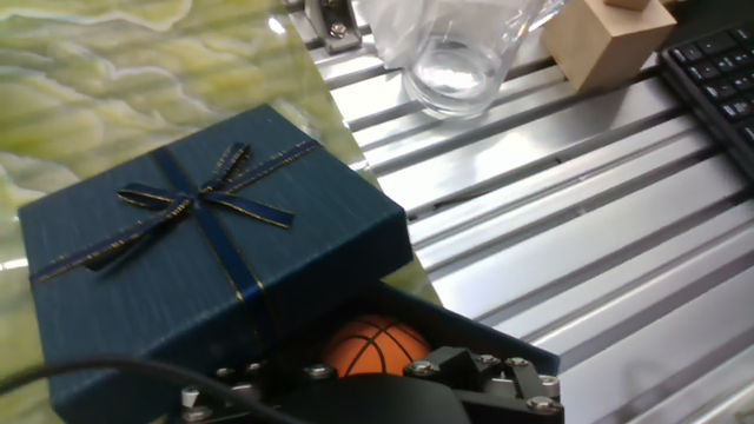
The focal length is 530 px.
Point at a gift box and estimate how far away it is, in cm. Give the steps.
Position in the image: (205, 246)
Endpoints: (39, 323), (369, 184)
Size in the image = √((369 - 39)² + (323 - 184)²) = 358 px
Physical size ≈ 14.8 cm
Distance from the camera = focal length × physical size / size in the image = 530 × 14.8 / 358 = 21.9 cm
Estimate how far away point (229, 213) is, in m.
0.251
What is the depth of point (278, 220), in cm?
24.1
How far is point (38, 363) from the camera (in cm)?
27.7
